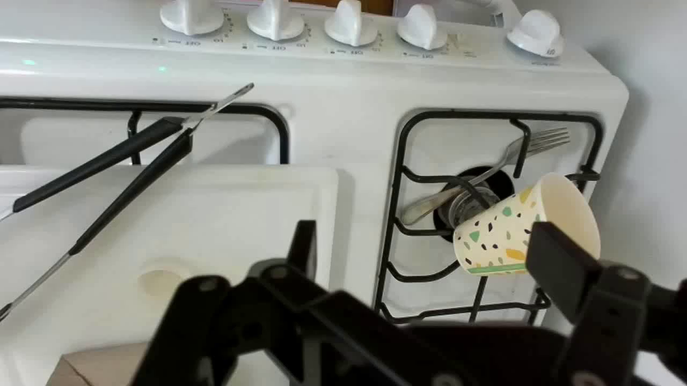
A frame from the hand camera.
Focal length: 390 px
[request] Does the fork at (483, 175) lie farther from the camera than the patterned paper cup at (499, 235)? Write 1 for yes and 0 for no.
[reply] 1
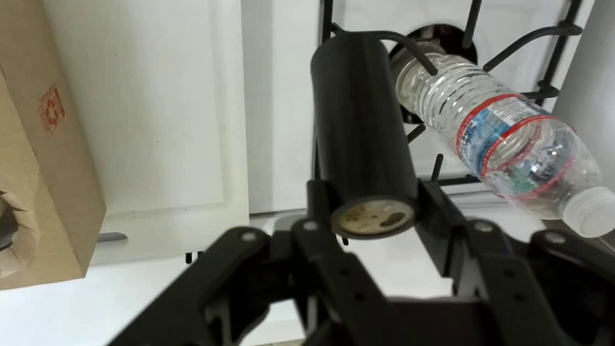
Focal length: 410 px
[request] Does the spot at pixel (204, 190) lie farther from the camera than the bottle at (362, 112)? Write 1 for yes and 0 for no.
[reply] 1
